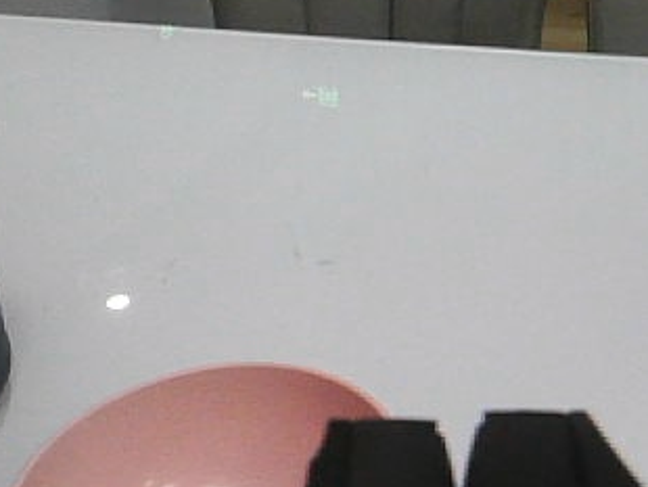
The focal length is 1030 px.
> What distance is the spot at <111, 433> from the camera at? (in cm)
About 40.4 cm
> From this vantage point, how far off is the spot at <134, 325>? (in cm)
About 56.2 cm
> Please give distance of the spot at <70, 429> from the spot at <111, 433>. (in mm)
About 17 mm
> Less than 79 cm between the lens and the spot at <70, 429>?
Yes
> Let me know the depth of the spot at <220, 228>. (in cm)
About 65.2 cm
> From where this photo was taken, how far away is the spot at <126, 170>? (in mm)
About 744 mm
